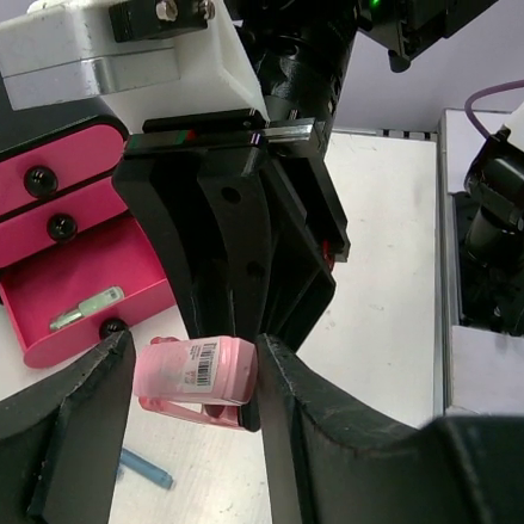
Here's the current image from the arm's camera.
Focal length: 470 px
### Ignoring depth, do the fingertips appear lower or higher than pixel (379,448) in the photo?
higher

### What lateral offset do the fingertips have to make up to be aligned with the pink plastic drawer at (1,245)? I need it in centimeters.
20.3 to the left

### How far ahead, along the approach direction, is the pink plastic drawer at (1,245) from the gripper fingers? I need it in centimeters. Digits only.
24.6

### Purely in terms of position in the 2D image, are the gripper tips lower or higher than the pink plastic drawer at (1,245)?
lower

